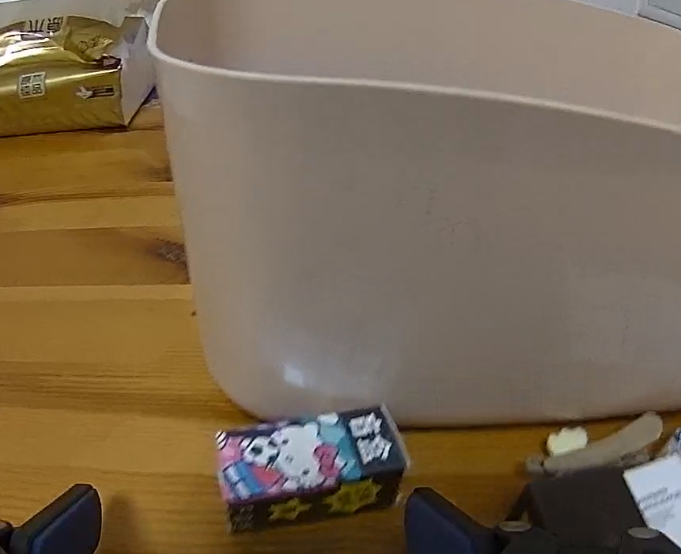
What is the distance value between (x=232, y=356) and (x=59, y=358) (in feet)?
0.28

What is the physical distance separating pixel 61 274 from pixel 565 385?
0.703ft

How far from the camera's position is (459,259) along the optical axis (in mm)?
137

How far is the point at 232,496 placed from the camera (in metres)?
0.14

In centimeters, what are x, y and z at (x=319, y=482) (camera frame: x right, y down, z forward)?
(-0.5, 5.3, 14.8)

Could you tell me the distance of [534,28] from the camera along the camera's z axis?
0.30 metres

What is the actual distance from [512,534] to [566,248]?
0.224 feet

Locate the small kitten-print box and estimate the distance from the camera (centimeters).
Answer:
(310, 467), 15.1 centimeters

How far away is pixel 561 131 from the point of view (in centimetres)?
11.5

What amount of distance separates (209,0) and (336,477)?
8.40 inches

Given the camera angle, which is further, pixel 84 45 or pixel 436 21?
pixel 84 45

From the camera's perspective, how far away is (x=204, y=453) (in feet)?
0.59

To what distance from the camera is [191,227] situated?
14.7cm

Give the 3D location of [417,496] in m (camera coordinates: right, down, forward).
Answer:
(0.020, 0.053, 0.136)

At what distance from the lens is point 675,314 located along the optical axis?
157mm

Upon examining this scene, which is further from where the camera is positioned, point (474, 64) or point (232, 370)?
point (474, 64)

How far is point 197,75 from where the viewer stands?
11.2 cm

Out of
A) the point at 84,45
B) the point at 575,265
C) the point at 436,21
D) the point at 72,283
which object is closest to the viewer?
the point at 575,265
